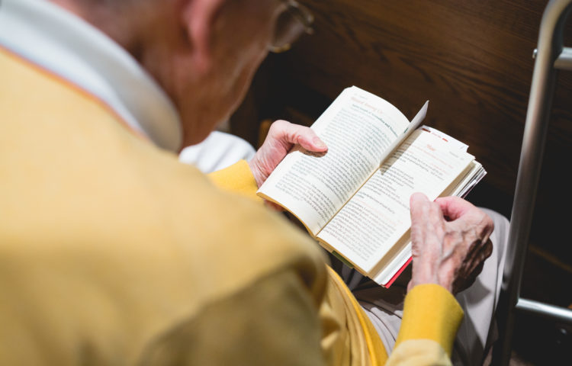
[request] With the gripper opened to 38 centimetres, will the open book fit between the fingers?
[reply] yep
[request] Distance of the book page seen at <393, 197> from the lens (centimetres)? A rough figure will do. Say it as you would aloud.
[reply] eighty-nine centimetres
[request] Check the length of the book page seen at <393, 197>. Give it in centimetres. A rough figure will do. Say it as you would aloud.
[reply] seventeen centimetres
